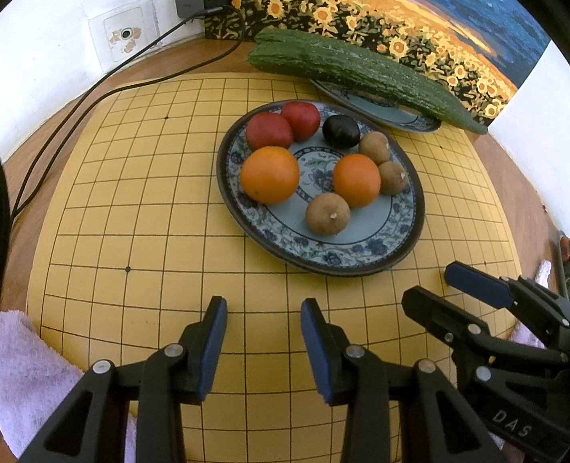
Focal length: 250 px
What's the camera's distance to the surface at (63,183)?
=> 13.7 cm
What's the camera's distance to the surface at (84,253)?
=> 12.0 cm
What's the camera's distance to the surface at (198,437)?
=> 9.0 cm
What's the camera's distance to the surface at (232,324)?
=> 12.1 cm
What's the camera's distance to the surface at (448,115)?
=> 19.3 cm
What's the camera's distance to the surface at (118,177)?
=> 14.8 cm
